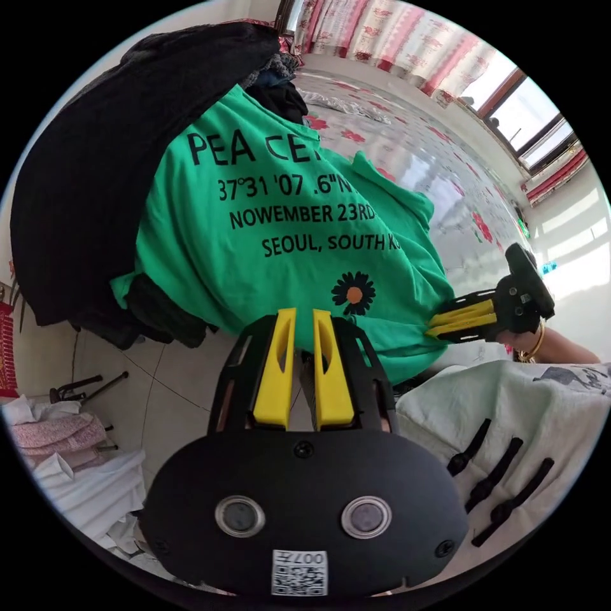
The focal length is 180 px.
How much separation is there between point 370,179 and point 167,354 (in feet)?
4.314

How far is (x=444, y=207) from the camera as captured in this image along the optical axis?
390mm

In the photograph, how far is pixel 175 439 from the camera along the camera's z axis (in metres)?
0.798

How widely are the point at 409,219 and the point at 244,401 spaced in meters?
0.406

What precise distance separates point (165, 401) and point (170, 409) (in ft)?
0.204

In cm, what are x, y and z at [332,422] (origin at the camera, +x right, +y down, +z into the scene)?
(1.0, 4.3, 6.0)

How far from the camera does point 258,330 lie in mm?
100

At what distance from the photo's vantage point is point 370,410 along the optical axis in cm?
6.2

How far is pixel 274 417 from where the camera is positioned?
60 mm

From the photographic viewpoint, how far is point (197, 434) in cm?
84.6

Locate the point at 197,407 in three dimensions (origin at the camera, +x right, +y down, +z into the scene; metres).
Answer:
(-0.680, 0.598, 0.885)

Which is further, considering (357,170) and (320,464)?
(357,170)

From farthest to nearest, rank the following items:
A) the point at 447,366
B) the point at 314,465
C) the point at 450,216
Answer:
the point at 450,216 > the point at 447,366 > the point at 314,465

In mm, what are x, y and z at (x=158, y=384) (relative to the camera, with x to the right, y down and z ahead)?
(-970, 477, 862)

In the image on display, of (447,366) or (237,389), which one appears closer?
(237,389)

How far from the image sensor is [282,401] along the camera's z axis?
66mm

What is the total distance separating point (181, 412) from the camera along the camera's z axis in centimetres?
85.4

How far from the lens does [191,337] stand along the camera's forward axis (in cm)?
33.6

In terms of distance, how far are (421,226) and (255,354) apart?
39.9 centimetres

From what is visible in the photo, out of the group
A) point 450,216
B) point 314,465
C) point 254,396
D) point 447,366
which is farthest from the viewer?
point 450,216

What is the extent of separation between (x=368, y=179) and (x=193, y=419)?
54.76 inches

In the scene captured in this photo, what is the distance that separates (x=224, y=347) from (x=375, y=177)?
105.7 centimetres

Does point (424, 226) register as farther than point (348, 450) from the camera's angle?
Yes
